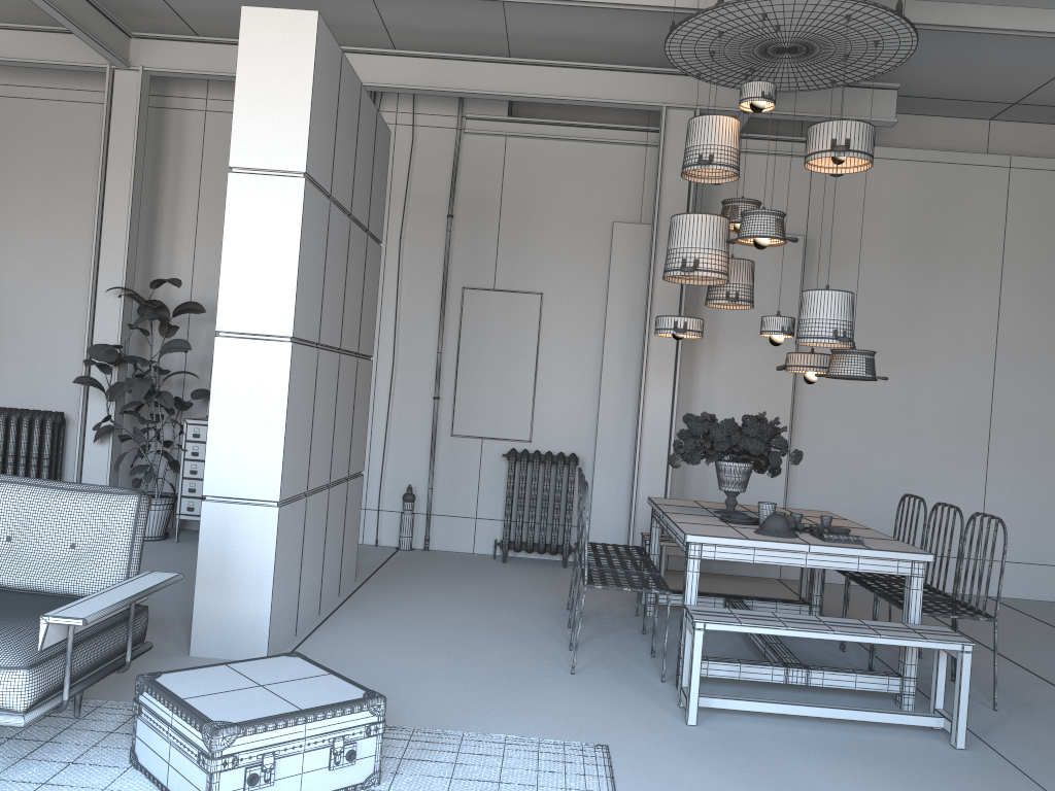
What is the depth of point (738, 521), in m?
5.217
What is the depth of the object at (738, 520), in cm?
523.1
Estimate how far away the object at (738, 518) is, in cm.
523.1
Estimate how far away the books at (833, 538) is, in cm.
478.9
